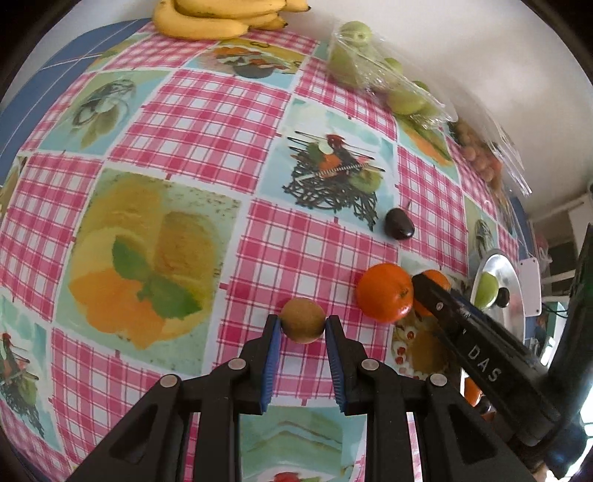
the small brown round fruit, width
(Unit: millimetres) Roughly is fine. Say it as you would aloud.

twenty-seven millimetres

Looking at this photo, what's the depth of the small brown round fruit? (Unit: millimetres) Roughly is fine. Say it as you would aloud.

one hundred twenty millimetres

